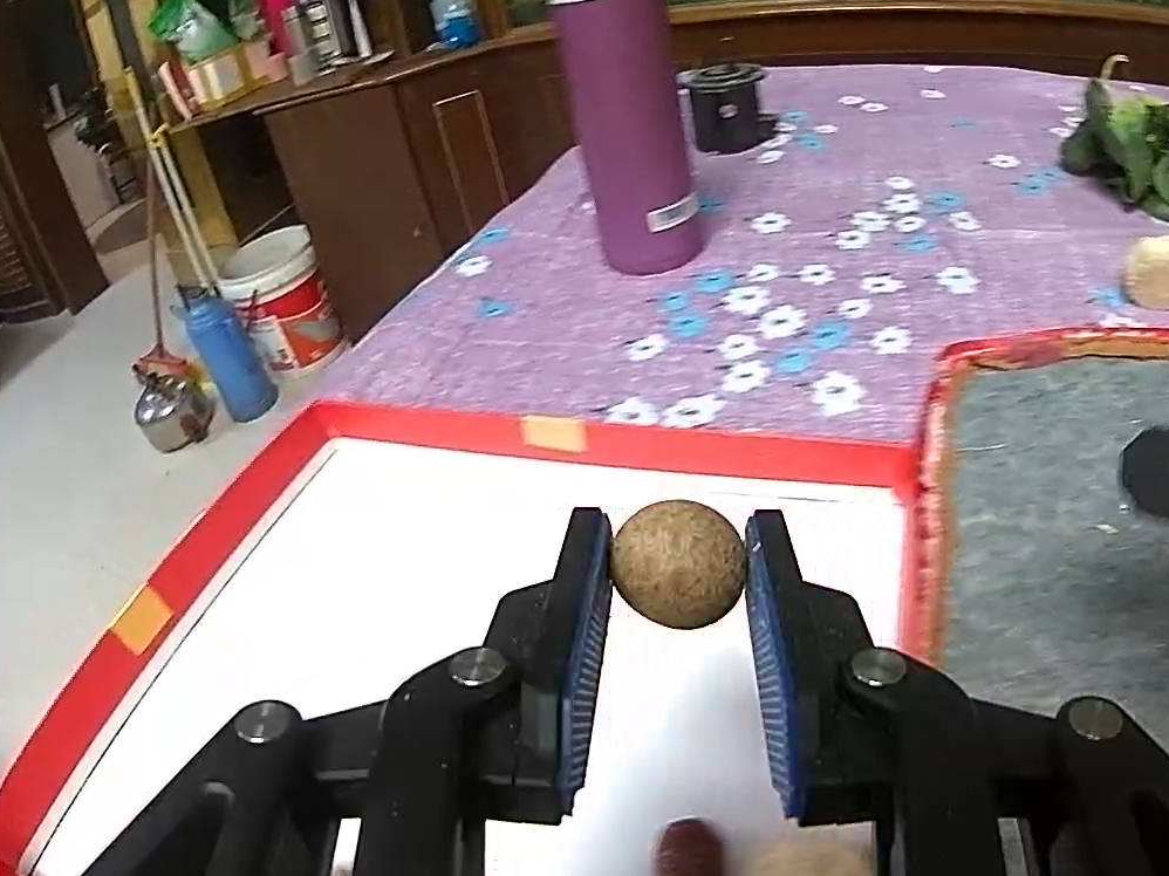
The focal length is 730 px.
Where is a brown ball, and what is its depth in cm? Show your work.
Location: (677, 563)
Edge pixels: (678, 499), (678, 630)
Size in pixels = 630 - 499 = 131 px
Real size ≈ 2.1 cm
Distance from the camera = focal length · real size / size in pixels = 730 · 2.1 / 131 = 11.7 cm
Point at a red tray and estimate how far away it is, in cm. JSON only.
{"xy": [452, 431], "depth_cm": 29.6}
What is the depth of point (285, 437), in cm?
28.8
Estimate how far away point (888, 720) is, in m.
0.071
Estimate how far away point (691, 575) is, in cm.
10.8
